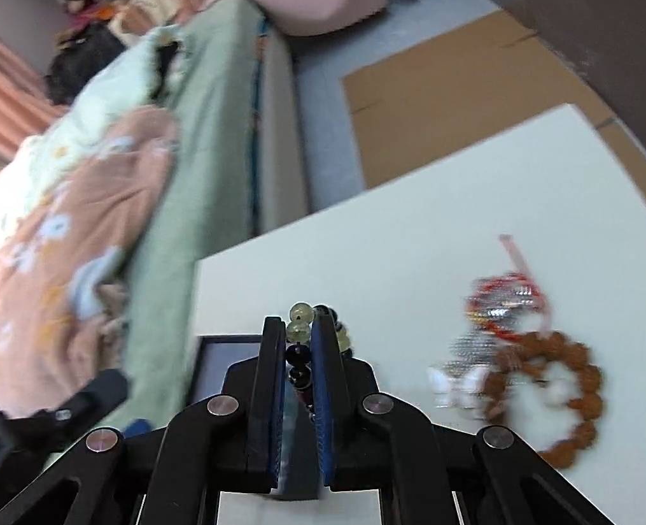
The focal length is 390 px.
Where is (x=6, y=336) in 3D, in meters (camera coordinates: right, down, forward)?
(-0.532, 0.140, 0.497)

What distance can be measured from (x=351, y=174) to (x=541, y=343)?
2.866ft

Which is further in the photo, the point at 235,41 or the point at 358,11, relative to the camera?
the point at 358,11

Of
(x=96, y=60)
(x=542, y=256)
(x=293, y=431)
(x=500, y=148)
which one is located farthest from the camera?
(x=96, y=60)

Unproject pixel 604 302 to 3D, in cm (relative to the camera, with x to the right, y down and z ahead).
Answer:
(18.8, 3.1, 21.2)

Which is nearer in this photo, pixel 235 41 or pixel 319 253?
pixel 319 253

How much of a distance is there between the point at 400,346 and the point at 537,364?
102 mm

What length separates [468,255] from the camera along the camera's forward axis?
0.940ft

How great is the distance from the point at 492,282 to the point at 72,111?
1.10m

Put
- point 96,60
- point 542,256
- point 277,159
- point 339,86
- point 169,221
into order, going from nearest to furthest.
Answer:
1. point 542,256
2. point 169,221
3. point 277,159
4. point 339,86
5. point 96,60

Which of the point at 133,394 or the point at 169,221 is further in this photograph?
the point at 169,221

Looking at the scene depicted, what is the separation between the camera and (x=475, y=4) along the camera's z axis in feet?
3.74

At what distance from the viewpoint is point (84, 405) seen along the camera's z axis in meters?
0.15

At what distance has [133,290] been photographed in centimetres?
48.7

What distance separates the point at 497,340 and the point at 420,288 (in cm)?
7.4

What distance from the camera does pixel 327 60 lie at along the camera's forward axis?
1404 millimetres

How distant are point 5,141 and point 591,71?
8.733 ft

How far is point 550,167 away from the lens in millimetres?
277

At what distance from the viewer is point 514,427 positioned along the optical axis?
211 mm

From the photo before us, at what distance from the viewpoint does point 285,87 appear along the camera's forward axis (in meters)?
1.14

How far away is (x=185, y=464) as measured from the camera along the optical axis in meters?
0.06

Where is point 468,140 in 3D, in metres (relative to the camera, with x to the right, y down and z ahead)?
(0.363, -0.293, 0.889)

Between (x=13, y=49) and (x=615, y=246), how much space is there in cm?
236.9
